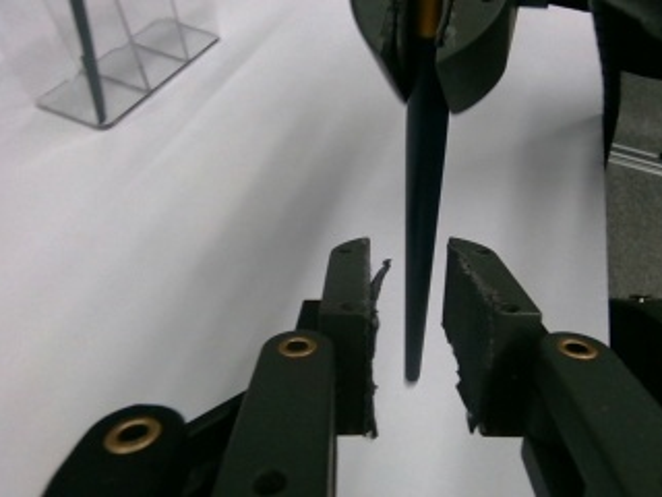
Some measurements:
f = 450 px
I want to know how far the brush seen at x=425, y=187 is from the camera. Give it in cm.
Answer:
10 centimeters
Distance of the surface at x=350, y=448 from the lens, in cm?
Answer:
18 centimeters
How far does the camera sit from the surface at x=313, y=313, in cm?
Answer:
9 centimeters
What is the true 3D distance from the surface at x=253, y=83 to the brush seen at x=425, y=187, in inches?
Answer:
10 inches
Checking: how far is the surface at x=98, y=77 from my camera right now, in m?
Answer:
0.27 meters
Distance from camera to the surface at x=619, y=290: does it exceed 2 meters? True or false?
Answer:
False
